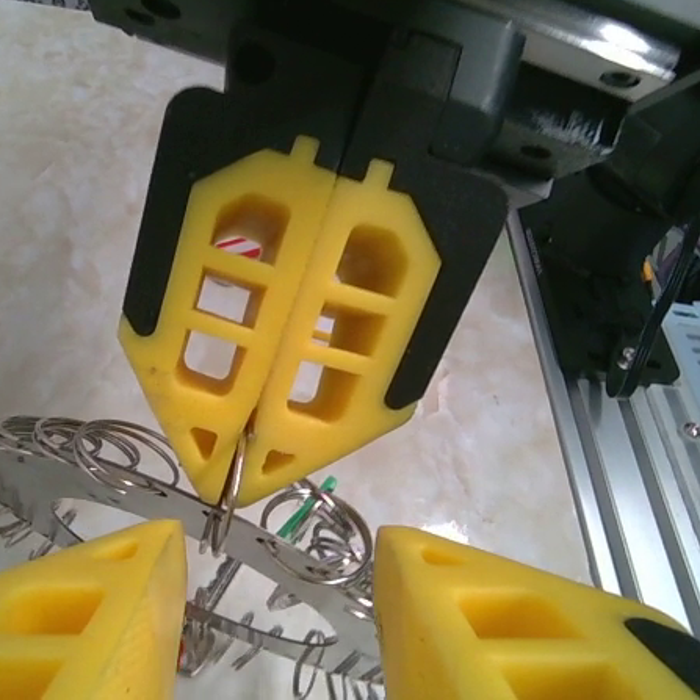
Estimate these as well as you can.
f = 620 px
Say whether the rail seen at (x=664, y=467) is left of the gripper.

No.

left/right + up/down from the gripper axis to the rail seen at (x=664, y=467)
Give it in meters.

0.205 m right, 0.137 m down.

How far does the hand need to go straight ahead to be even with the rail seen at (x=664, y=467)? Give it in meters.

0.192 m forward.

